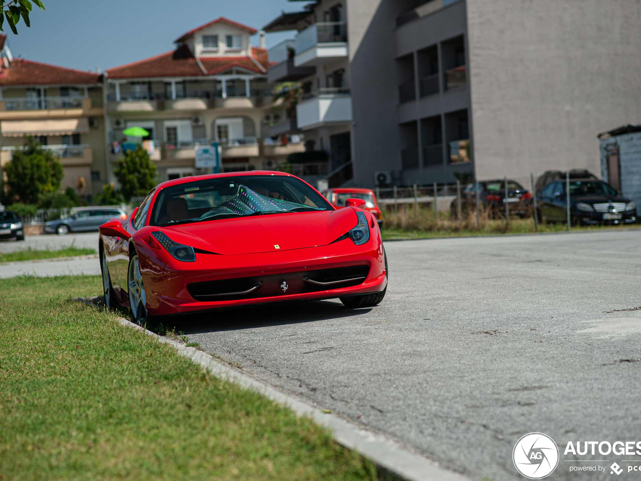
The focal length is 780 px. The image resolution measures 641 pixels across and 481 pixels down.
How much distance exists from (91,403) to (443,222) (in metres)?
21.9

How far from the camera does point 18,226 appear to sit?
38316 mm

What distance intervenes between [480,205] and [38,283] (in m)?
15.7

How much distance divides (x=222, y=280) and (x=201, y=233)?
23.3 inches

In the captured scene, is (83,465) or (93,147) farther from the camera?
(93,147)

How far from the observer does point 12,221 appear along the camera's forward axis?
3825 cm

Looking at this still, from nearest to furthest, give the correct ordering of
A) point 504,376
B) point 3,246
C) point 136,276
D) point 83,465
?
point 83,465
point 504,376
point 136,276
point 3,246

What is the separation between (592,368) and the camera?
15.1ft

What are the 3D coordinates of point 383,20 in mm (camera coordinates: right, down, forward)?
(3404, -11792, 41992)

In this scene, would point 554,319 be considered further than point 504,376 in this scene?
Yes

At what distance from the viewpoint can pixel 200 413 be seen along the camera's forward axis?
3.82m

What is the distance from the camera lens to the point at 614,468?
3.05 m

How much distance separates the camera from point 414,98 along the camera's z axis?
41.5 metres

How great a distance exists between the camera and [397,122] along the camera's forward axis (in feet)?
140

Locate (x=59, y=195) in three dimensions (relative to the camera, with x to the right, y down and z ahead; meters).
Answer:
(-18.48, -3.15, 55.39)

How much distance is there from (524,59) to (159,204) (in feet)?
104

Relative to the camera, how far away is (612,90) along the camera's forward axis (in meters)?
37.3

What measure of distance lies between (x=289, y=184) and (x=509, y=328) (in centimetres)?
313

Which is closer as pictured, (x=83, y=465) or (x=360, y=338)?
(x=83, y=465)

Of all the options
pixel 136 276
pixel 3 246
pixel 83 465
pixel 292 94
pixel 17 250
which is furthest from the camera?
pixel 292 94

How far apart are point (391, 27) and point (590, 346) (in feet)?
128

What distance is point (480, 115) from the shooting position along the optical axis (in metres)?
36.0

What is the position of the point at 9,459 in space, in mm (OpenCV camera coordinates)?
(-1304, 919, 3286)
